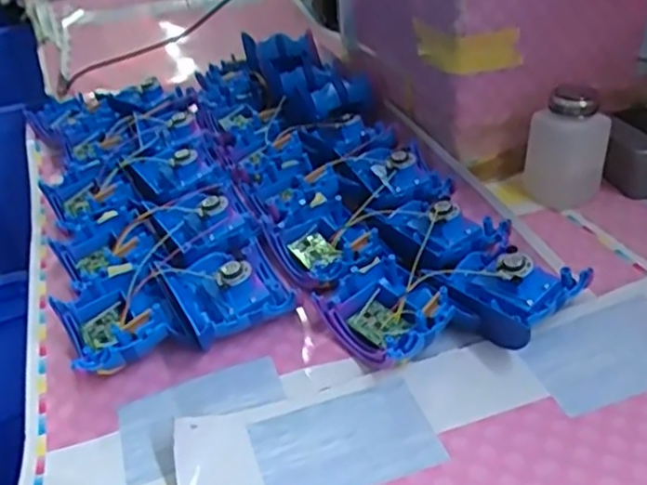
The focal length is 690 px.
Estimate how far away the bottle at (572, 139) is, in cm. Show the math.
Edge pixels: (578, 85), (557, 210)
True size ≈ 11.1 cm
Apparent size = sqrt((578 - 557)^2 + (210 - 85)^2) = 127 px
Distance from the camera = focal length * true size / apparent size = 690 * 11.1 / 127 = 60.3 cm
